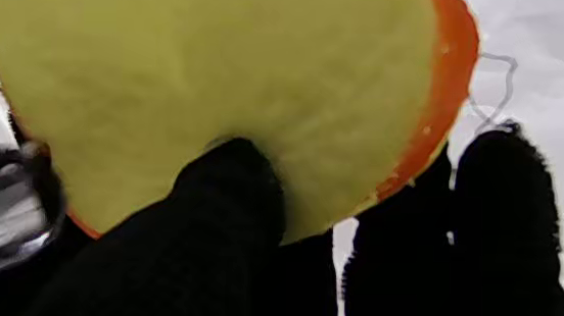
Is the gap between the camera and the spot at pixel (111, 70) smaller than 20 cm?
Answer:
Yes
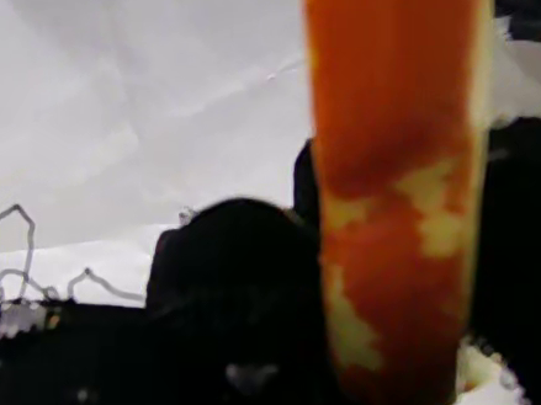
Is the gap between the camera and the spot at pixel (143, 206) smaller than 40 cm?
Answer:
No
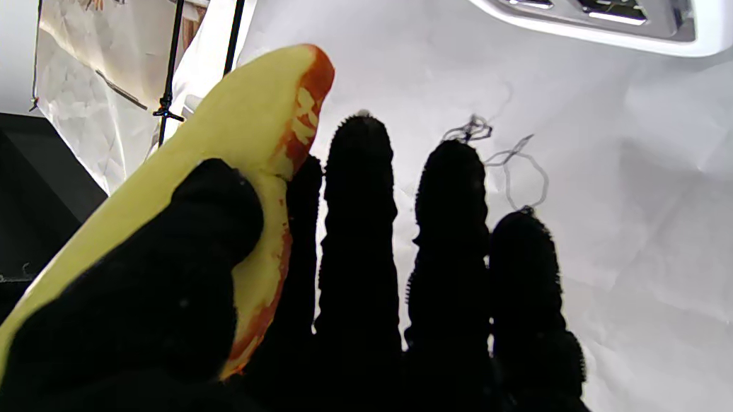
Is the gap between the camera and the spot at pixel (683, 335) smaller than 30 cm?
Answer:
No
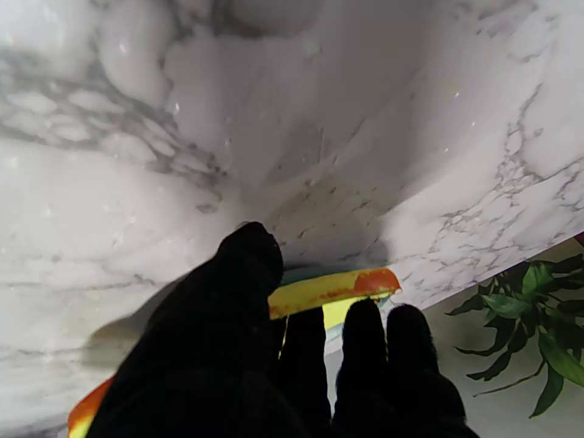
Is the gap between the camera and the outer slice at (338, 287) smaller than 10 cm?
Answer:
No
